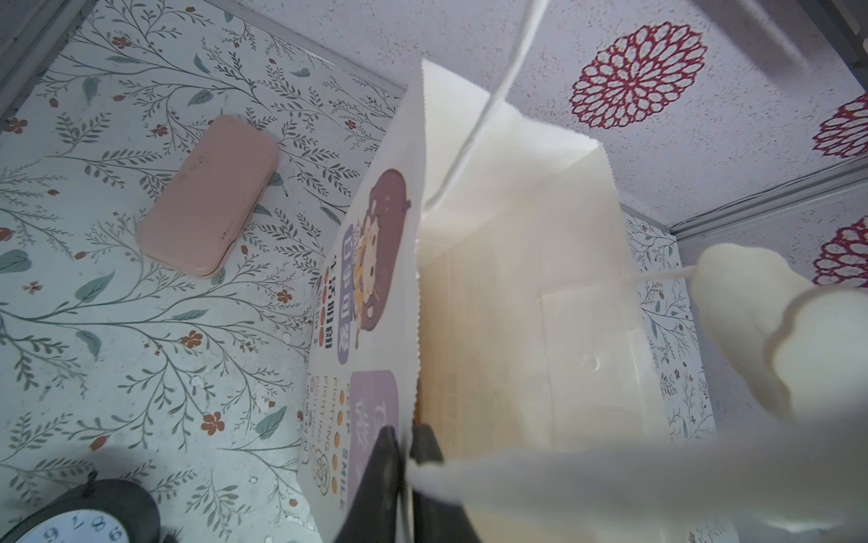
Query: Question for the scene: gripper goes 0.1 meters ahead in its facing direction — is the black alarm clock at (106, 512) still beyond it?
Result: No.
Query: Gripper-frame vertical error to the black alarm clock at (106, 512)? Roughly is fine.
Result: Down by 15 centimeters.
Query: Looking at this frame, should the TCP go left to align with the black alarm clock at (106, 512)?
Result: Yes.
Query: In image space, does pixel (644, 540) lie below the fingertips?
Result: Yes.
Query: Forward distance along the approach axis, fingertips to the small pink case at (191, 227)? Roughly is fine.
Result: Approx. 22 centimeters.
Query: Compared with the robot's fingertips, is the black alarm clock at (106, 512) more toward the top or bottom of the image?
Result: Bottom.
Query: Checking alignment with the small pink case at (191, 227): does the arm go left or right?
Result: Left.
